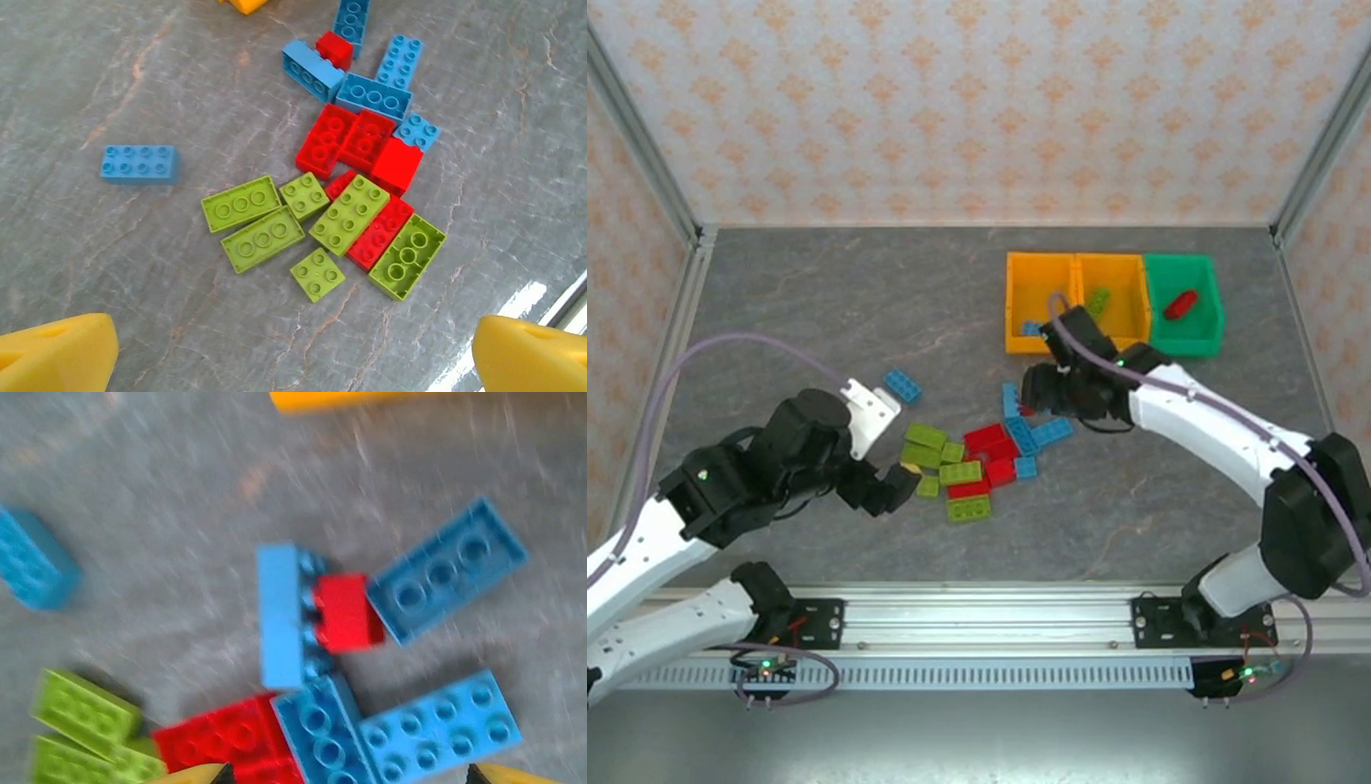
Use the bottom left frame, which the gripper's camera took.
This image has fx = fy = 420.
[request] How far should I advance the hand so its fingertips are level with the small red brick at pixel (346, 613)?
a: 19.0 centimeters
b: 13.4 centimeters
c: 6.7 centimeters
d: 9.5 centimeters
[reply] d: 9.5 centimeters
